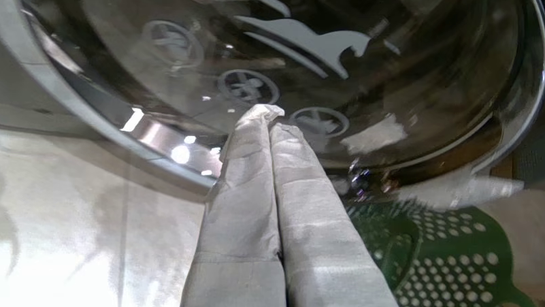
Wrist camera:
- Is the camera closer to the surface at (71,152) than to the pale floor tiles near (17,286)? (Y/N)
= N
- how much further is the surface at (188,245) than the surface at (27,222) from the cam
(in centimetres)
= 13.6
- For this image, determine the depth of the surface at (8,271). (in centimetres)
= 77.2
- Report the depth value at the surface at (17,178). (in centimetres)
= 82.8
- the depth at the surface at (117,236)? (in centimetres)
= 88.6
- If I'm looking through this camera, how far away is the surface at (15,212)? (in centimetres)
= 80.8
